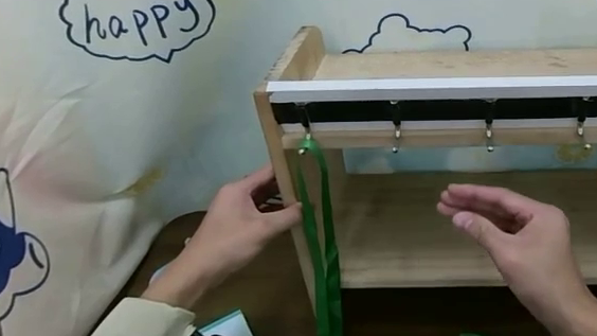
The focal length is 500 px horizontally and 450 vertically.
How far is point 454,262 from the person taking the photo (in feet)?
1.869

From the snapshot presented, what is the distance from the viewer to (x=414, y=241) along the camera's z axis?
607 millimetres

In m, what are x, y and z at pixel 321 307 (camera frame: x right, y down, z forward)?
(0.028, 0.162, 0.576)

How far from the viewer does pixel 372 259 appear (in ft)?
1.977

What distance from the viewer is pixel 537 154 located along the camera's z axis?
66.9 centimetres

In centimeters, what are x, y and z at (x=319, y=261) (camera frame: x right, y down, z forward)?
(2.4, 10.3, 53.4)

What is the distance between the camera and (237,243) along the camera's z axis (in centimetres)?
47.5

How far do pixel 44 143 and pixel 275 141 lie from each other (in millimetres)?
349

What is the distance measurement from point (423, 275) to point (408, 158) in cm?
22.2

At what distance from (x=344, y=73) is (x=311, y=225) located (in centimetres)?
17.9

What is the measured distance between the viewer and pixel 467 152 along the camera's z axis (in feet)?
2.325

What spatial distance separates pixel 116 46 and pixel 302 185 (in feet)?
1.010

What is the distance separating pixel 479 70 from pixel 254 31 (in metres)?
0.292

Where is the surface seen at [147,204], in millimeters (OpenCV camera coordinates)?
(-217, 55, 861)

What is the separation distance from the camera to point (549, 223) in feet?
1.190

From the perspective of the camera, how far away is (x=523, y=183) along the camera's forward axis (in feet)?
2.233

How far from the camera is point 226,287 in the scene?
0.767 metres
